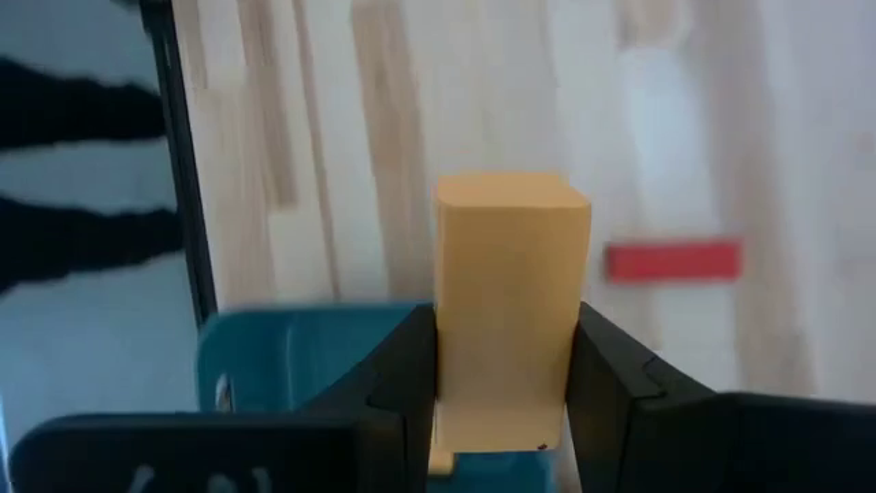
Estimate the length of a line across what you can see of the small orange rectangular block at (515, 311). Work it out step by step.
Real size ≈ 3.0 cm
Edges: (437, 312), (578, 311)
Apparent size = √((578 - 437)² + (312 - 311)²) = 141 px
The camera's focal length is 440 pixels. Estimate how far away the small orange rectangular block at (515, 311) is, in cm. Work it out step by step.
Distance from the camera = focal length × real size / apparent size = 440 × 3.0 / 141 = 9.4 cm
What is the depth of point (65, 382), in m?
1.10
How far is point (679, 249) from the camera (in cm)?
27.4
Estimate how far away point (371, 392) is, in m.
0.06
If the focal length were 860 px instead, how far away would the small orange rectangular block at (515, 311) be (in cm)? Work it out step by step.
Distance from the camera = focal length × real size / apparent size = 860 × 3.0 / 141 = 18.3 cm
